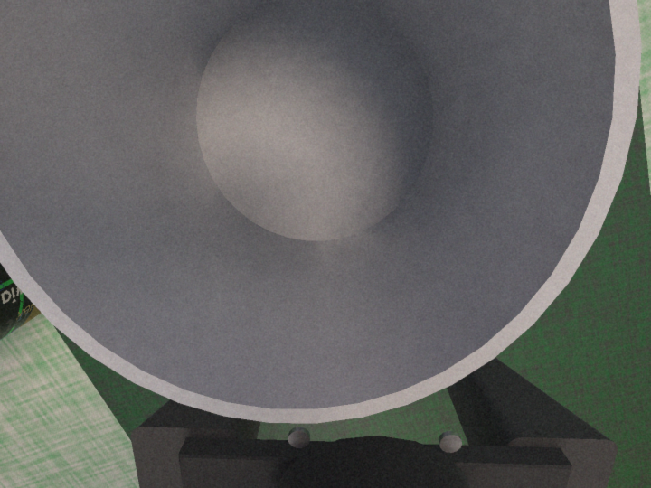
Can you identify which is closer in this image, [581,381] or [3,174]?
[3,174]

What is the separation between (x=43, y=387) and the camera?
0.181m

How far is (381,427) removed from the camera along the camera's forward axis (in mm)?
184

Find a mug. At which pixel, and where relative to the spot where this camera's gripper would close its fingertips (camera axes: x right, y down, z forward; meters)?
(306, 185), offset (-0.020, -0.061, -0.015)

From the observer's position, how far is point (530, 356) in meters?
0.169

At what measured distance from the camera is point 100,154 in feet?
0.263

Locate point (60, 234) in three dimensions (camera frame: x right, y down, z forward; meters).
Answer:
(-0.045, -0.002, 0.065)

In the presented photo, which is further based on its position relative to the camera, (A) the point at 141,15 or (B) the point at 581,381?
(B) the point at 581,381

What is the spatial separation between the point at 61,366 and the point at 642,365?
26.5 centimetres

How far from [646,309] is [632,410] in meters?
0.054

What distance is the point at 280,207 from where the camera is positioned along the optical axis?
14.6cm

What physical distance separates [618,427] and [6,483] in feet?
1.025

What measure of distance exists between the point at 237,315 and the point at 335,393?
0.032m

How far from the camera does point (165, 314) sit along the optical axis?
0.075 meters

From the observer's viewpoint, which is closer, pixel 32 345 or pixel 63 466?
pixel 32 345

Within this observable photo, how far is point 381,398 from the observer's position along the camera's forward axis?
0.205 feet

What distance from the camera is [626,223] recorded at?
14.9cm

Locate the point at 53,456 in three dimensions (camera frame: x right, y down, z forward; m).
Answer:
(-0.140, 0.109, 0.195)
